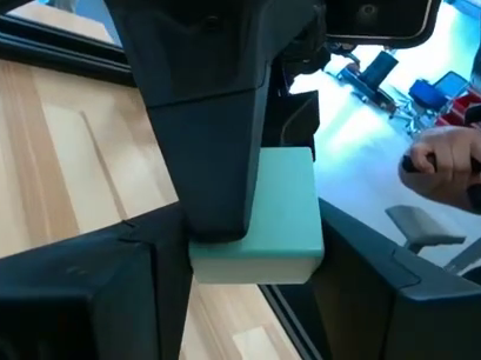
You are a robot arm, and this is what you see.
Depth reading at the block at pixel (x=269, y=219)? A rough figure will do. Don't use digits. ninety-two millimetres
